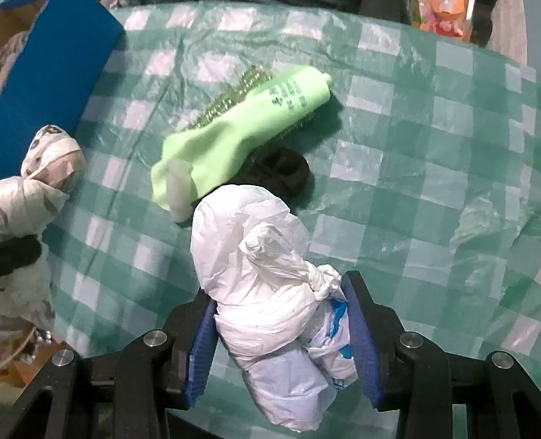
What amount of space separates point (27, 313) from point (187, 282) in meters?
0.129

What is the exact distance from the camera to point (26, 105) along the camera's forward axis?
22.1 centimetres

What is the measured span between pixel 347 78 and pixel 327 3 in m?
0.279

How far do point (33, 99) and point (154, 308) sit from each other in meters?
0.229

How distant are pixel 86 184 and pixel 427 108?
32.0cm

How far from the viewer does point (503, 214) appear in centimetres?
19.4

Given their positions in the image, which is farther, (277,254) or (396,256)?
(396,256)

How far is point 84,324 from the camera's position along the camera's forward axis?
0.866 feet

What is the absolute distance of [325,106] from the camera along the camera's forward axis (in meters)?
0.237

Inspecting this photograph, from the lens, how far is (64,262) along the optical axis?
277mm

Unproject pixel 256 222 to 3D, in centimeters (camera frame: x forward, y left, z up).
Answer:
(9.6, 0.4, -0.1)

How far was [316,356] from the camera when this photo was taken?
0.323 feet

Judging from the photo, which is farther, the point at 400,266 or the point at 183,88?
the point at 183,88

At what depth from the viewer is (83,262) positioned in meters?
0.271

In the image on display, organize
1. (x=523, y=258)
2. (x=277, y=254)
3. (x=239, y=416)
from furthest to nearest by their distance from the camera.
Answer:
(x=239, y=416) > (x=523, y=258) > (x=277, y=254)

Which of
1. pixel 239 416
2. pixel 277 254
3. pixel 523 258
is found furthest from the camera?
pixel 239 416

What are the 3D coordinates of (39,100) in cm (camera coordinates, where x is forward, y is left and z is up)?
(23.5, 22.7, 11.1)

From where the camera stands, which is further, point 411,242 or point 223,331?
point 411,242

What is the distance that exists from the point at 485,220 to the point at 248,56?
240 mm

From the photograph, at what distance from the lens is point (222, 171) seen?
21.6 centimetres

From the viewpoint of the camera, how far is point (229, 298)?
0.322 ft

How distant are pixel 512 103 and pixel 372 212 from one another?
163mm

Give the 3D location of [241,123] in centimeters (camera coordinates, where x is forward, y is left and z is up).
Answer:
(20.6, 2.0, 6.4)
